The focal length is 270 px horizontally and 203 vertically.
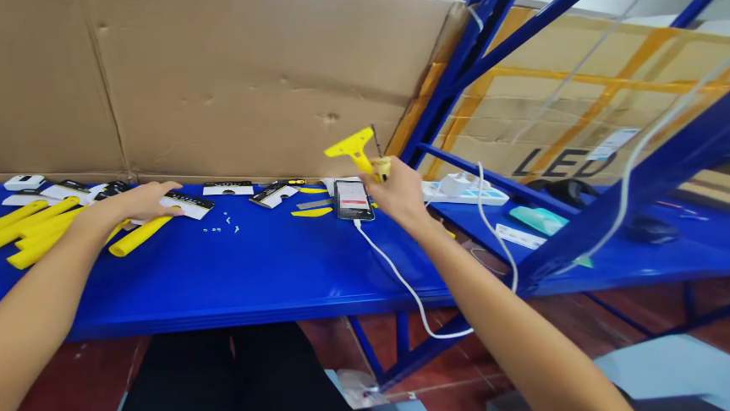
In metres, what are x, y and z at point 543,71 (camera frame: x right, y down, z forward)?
(0.368, -0.394, 0.703)

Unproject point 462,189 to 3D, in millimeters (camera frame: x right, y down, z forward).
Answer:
(220, -60, 772)

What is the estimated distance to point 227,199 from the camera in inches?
20.50

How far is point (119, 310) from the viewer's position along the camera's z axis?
30.4 centimetres

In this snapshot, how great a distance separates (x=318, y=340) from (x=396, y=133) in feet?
3.528

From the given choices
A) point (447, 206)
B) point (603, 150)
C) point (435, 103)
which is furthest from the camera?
point (603, 150)

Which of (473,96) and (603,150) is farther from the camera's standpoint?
(603,150)

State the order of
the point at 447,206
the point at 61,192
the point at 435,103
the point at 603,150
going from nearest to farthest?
the point at 61,192
the point at 435,103
the point at 447,206
the point at 603,150

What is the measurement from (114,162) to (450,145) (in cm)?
83.5

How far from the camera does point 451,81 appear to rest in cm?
60.9

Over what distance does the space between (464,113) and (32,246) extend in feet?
2.996

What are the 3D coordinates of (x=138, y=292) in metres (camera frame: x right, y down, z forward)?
(-0.318, 0.169, 0.321)

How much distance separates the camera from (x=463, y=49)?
574 mm

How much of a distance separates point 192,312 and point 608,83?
111.8cm

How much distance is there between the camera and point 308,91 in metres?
0.509

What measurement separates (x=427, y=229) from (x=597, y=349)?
1817mm

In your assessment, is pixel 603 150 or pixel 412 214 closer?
pixel 412 214

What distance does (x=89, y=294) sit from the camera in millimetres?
285

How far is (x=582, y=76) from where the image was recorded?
0.781 m

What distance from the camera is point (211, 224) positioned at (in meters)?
0.444

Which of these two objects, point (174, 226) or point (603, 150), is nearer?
point (174, 226)

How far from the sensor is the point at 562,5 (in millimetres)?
462

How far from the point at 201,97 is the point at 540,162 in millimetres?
1024
